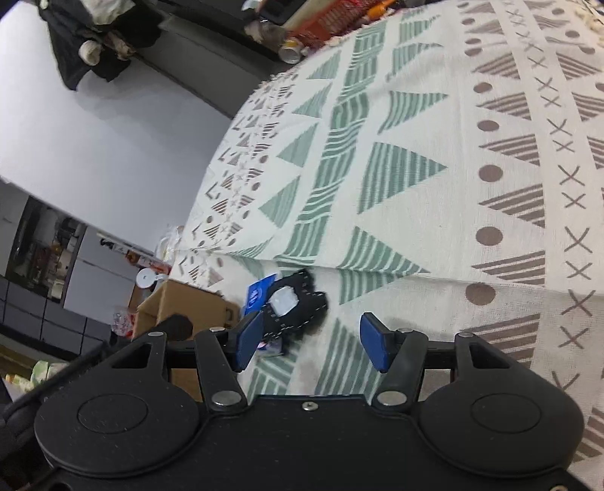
What margin of depth does the spot at pixel column 178, row 115 have over the spot at pixel column 511, row 109 (centimeters)? A rough figure will do. Just the number.
118
How much deeper does the spot at pixel column 373, row 96 sit in the image than the spot at pixel column 529, row 301 (centimeters)? A rough figure will do. Just the number.
16
Using depth, how far is the spot at pixel column 529, row 301 from the spot at pixel column 511, row 109 (centimeters)? A rough figure will do. Just the number.
15
Report the depth value at the spot at pixel column 196, row 37. Answer in centimeters. A rough figure will do. Just the number.
55
Depth check: is the spot at pixel column 545, row 250 in front of the spot at pixel column 133, row 306 from the camera's point of view? Answer yes or no.
Yes.
how far apart the spot at pixel column 373, row 96 and the spot at pixel column 545, row 250
Answer in centimeters. A rough figure will do. Just the number.
24
The spot at pixel column 196, row 37 is how far from the spot at pixel column 133, row 306 (centimeters)? A rough figure will do. Just the number.
240
